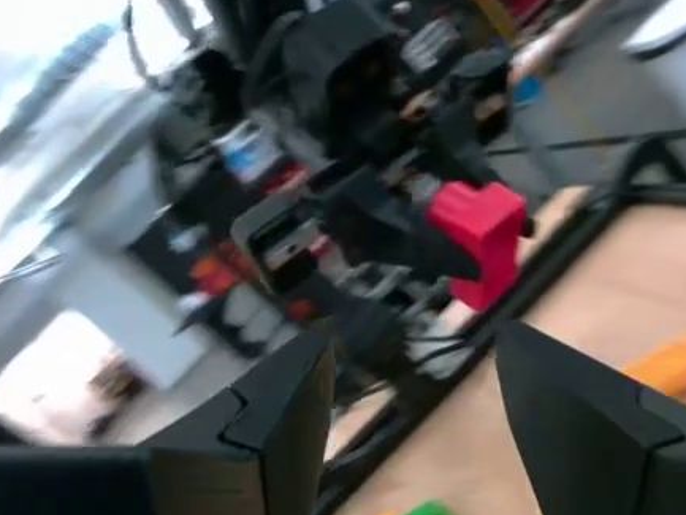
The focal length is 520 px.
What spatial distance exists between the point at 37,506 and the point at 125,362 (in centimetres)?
503.9

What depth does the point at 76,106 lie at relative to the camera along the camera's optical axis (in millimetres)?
4192

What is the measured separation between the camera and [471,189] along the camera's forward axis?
0.26 meters

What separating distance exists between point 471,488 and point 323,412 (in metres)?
0.47

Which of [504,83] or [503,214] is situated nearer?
[503,214]

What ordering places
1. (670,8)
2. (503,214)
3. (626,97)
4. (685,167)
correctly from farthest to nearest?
(626,97)
(670,8)
(685,167)
(503,214)

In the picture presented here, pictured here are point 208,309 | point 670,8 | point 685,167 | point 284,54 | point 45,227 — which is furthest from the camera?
point 45,227

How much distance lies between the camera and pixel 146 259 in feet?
14.43

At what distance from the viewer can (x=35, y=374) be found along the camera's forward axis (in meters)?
4.52

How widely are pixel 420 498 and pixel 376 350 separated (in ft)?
0.55

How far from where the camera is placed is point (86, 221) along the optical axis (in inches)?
173.47

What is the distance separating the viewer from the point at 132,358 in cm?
461.8

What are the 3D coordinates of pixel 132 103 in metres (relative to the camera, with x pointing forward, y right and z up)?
(4.296, -1.749, 1.279)

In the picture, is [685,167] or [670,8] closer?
[685,167]

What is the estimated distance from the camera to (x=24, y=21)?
330.6 centimetres

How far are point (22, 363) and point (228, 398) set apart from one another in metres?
5.27

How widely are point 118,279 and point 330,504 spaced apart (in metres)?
4.32

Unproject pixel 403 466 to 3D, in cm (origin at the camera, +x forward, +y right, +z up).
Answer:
(61.3, 7.3, -25.1)

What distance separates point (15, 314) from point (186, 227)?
4.67 m

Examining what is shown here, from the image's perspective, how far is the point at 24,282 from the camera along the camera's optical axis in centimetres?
439.0

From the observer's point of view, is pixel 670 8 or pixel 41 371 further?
pixel 41 371

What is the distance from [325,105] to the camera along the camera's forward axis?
10.11 inches

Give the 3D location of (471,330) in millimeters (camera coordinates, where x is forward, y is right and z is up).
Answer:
(676, 172, -97)
